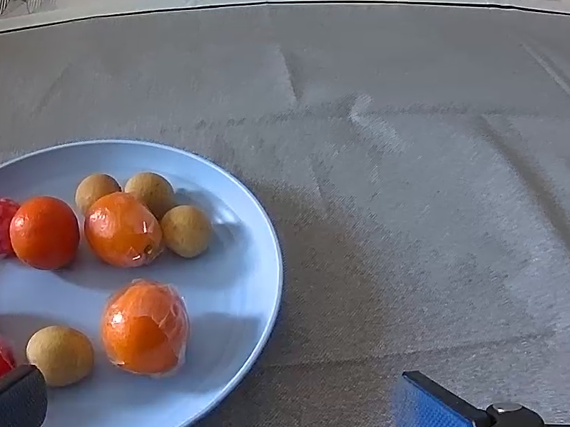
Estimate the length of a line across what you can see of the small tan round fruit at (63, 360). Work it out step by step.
True size ≈ 2.6 cm
Endpoints: (47, 327), (74, 382)
Size in pixels = √((74 − 47)² + (382 − 327)²) = 61 px
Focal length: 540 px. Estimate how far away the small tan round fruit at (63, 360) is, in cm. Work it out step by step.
Depth = focal length × true size ÷ size in pixels = 540 × 2.6 ÷ 61 = 23.0 cm
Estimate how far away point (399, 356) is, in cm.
22.8
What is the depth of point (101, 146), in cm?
30.2
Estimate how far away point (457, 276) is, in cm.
25.7
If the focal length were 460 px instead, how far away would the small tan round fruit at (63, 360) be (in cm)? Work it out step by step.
Depth = focal length × true size ÷ size in pixels = 460 × 2.6 ÷ 61 = 19.6 cm
